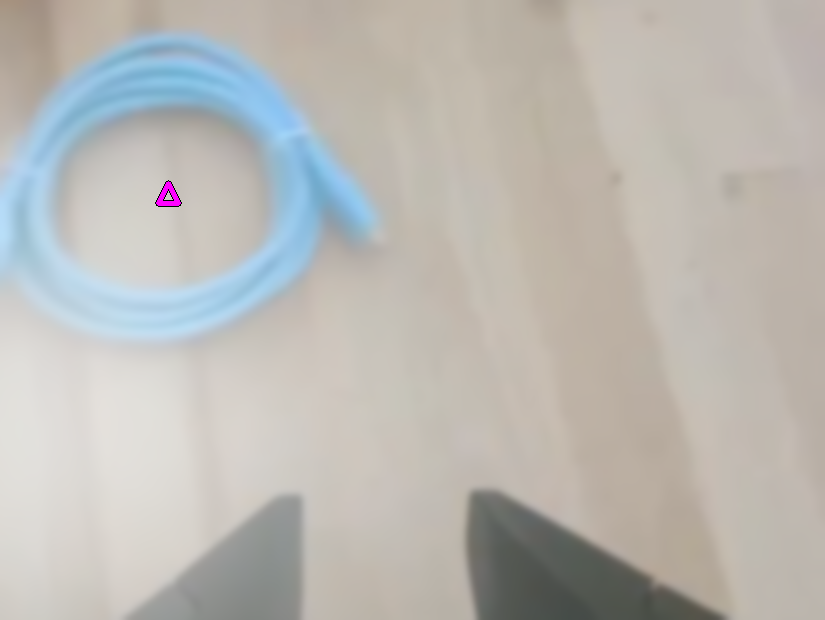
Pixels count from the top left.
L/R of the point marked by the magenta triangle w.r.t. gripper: left
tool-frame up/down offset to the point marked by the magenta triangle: 3 cm up
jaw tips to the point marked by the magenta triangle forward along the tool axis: 22 cm
